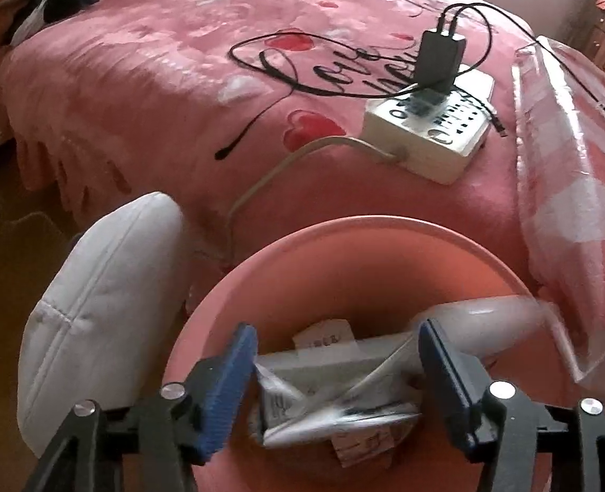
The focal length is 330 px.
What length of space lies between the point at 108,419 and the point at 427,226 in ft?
0.61

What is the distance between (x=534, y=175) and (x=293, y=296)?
0.21 meters

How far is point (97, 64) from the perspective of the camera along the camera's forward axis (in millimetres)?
372

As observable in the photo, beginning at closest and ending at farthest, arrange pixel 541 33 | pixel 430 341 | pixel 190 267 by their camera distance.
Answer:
1. pixel 430 341
2. pixel 190 267
3. pixel 541 33

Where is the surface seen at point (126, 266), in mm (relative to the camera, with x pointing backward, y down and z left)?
(-220, 15, 134)

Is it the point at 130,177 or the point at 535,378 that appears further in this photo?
the point at 130,177

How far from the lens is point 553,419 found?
5.6 centimetres

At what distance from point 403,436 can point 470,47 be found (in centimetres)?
65.7

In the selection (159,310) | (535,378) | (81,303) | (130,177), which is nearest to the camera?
(535,378)

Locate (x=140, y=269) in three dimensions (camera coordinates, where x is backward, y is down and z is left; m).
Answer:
(-0.231, 0.018, 0.127)

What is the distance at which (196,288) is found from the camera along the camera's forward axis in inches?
12.79

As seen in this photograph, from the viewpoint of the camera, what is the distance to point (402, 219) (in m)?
0.19

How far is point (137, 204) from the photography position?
0.24 metres

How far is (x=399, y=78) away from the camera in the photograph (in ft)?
1.21

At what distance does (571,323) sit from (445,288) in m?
0.10

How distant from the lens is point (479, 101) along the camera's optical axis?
299mm

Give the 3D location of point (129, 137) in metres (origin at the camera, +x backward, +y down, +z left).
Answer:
(-0.334, -0.126, 0.209)

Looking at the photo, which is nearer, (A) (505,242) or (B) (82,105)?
(A) (505,242)

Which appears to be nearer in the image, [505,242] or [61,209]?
[505,242]

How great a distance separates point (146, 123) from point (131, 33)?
301 mm

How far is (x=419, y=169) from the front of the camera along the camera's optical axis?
0.24 m

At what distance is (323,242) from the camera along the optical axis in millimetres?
183

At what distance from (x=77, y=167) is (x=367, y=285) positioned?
0.51m
